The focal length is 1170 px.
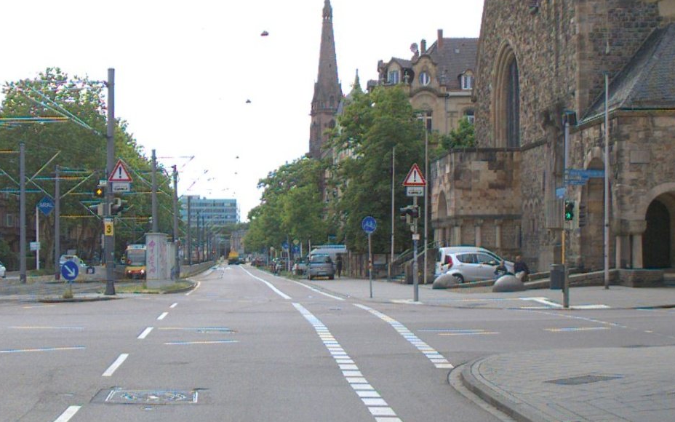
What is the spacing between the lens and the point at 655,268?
151 ft

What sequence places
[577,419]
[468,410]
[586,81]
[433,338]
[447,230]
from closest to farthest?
[577,419] < [468,410] < [433,338] < [586,81] < [447,230]

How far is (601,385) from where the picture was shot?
1353 cm

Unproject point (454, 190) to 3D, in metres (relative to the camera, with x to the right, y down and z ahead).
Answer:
(6.19, -1.01, 63.44)

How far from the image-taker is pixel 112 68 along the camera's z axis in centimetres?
4068

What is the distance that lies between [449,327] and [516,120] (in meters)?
44.4

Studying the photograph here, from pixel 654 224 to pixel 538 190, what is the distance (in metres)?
7.36

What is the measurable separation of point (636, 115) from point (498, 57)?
2189cm

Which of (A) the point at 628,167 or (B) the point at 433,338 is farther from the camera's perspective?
(A) the point at 628,167

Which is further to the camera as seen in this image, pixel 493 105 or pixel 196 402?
pixel 493 105

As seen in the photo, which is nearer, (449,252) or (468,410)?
(468,410)

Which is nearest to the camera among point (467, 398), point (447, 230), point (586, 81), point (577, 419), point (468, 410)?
point (577, 419)

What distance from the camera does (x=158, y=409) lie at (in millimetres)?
12094

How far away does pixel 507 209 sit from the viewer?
63643 mm

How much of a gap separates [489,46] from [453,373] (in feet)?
185

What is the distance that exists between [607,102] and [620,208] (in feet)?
15.2

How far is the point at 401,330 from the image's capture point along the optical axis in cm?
2373

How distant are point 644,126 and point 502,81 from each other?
22.3 metres

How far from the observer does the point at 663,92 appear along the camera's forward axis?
48.2 metres

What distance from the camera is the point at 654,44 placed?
50340 mm

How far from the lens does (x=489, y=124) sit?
71.1 meters

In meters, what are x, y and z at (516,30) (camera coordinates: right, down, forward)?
(9.57, -9.20, 64.29)

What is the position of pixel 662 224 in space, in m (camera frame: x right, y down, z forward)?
(14.69, 0.60, 54.46)
